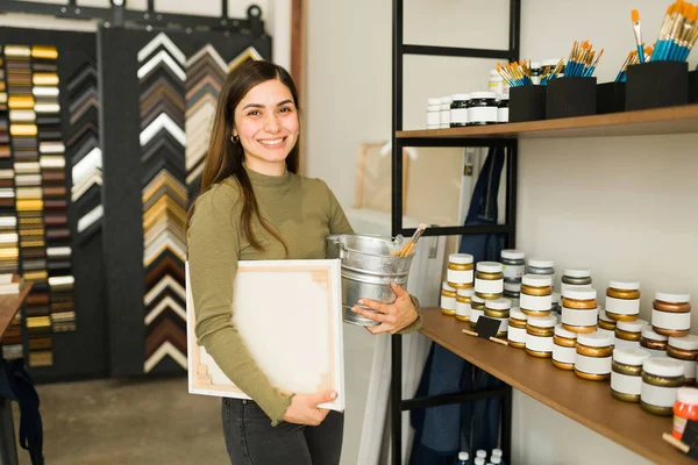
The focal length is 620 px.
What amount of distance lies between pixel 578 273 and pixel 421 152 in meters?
1.00

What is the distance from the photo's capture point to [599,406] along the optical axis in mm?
1177

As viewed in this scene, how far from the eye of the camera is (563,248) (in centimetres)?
179

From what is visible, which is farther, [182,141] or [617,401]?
[182,141]

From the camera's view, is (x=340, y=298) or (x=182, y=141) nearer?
(x=340, y=298)

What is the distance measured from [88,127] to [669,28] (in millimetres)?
3495

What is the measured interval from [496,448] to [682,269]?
933mm

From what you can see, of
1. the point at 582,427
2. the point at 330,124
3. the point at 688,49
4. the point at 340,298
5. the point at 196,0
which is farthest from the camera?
the point at 196,0

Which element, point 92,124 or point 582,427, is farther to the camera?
point 92,124

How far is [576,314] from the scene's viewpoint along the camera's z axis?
1383mm

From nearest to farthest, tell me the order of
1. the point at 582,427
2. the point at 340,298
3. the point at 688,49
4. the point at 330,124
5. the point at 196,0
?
the point at 688,49, the point at 340,298, the point at 582,427, the point at 330,124, the point at 196,0

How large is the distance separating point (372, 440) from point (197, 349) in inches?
38.2

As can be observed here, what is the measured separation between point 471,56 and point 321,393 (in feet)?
3.52

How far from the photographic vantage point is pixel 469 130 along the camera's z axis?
1.52 m

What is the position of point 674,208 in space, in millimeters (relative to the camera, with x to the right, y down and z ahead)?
(739, -54, 1417)

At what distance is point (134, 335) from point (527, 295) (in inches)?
113

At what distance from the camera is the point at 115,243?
3668 millimetres

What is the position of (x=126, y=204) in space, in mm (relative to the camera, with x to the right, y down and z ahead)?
(-1307, -167, 3656)

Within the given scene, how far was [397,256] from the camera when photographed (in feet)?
4.54

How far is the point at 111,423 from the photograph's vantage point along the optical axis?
3336 millimetres

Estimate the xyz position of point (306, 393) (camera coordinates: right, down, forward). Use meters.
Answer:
(-0.09, 0.34, 1.32)

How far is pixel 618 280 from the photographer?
1442 mm

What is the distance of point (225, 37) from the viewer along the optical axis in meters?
3.79
